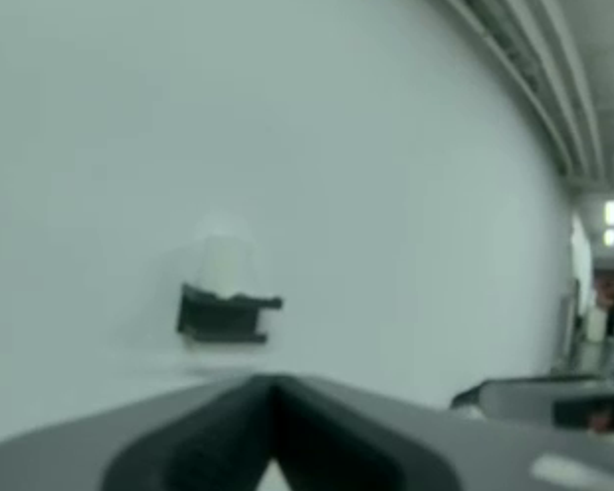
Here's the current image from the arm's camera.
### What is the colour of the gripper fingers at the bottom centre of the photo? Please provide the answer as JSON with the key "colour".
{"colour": "black"}

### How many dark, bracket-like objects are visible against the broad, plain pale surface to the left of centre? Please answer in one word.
One

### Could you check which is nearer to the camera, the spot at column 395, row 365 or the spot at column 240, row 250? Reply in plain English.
Going with the spot at column 240, row 250.

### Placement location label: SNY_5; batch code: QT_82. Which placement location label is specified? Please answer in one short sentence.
The specified placement location label is SNY_5.

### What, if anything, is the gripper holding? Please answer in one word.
Nothing

